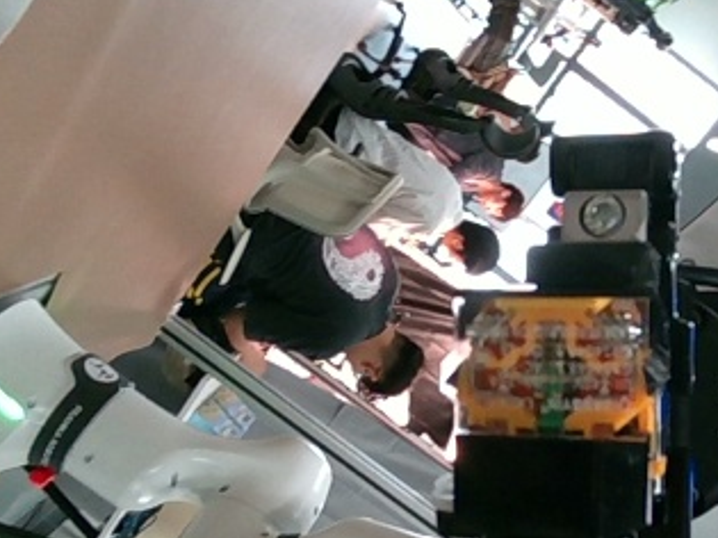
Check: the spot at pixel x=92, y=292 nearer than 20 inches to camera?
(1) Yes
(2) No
(2) No
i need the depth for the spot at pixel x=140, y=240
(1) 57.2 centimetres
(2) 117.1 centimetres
(2) 117.1 centimetres
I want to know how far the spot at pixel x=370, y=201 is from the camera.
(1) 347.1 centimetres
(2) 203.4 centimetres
(2) 203.4 centimetres
